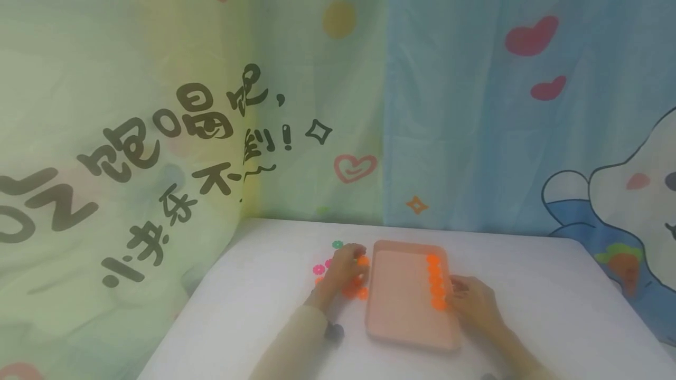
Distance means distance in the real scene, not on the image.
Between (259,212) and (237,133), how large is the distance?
1.278 ft

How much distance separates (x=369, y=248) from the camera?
0.700 meters

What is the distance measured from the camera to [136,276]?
19.75 inches

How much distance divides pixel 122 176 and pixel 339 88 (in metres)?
0.465

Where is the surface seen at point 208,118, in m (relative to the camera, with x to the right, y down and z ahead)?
(-0.256, -0.171, 0.553)

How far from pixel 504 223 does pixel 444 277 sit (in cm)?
27.9

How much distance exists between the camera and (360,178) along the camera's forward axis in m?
0.756

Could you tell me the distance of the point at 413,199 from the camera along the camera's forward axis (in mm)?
727

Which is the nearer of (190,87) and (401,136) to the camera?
(190,87)

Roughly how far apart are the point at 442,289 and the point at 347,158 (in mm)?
428

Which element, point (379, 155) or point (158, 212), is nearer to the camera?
point (158, 212)

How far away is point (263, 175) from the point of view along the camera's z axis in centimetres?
78.8

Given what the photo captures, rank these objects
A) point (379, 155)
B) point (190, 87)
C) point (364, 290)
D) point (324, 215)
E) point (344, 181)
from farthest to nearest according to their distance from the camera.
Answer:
point (324, 215) → point (344, 181) → point (379, 155) → point (364, 290) → point (190, 87)

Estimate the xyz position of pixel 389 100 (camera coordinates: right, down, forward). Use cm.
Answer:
(13.2, -22.1, 57.3)

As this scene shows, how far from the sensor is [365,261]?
66.0 cm

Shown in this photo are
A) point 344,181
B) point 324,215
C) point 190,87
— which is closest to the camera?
point 190,87

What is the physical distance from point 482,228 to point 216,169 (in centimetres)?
76.7

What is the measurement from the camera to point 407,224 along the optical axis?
2.627 feet

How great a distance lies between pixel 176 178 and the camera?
0.586 metres

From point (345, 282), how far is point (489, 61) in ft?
1.836

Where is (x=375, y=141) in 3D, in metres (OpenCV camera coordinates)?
(0.118, -0.138, 0.661)

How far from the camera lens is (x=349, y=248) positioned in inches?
24.23

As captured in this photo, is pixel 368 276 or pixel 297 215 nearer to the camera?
pixel 368 276
